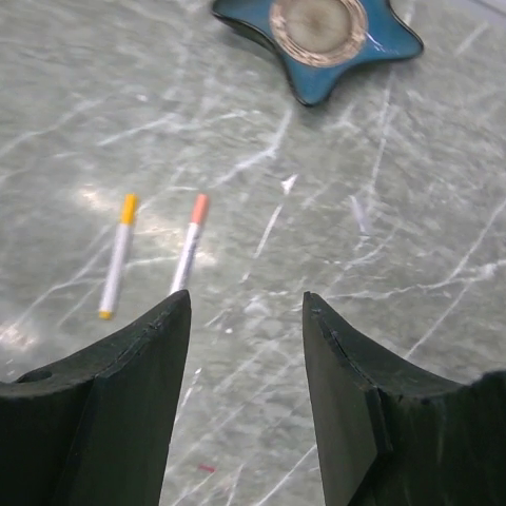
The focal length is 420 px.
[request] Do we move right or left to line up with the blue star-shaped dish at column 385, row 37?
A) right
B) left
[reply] A
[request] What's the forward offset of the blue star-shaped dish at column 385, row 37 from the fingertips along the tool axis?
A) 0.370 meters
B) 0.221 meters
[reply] A
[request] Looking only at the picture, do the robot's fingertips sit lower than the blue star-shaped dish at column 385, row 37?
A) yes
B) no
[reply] A
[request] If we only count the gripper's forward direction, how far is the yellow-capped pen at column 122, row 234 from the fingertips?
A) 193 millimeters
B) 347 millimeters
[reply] A
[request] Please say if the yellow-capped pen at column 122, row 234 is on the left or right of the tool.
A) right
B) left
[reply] B
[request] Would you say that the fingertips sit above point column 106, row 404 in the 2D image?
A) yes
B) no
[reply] A
